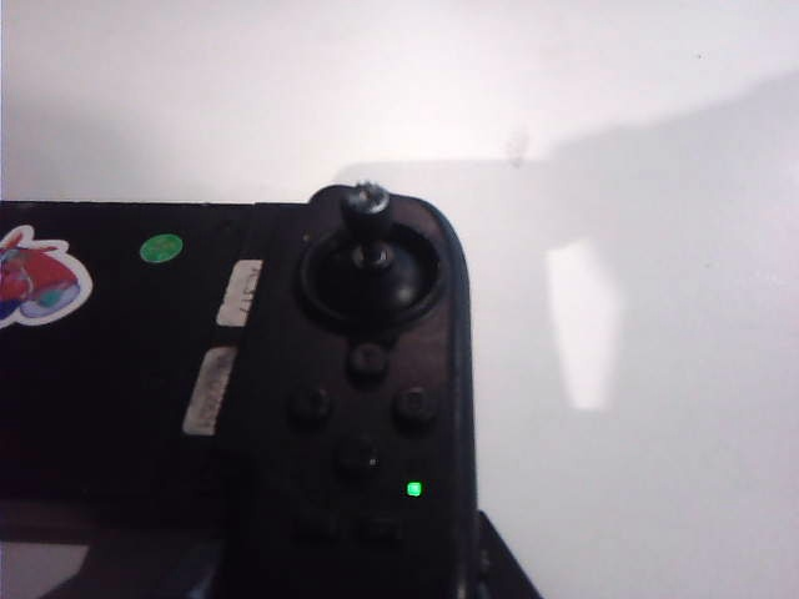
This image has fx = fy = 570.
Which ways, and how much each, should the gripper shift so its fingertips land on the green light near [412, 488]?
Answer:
right by 1.0 centimeters / up by 1.7 centimeters / back by 0.8 centimeters
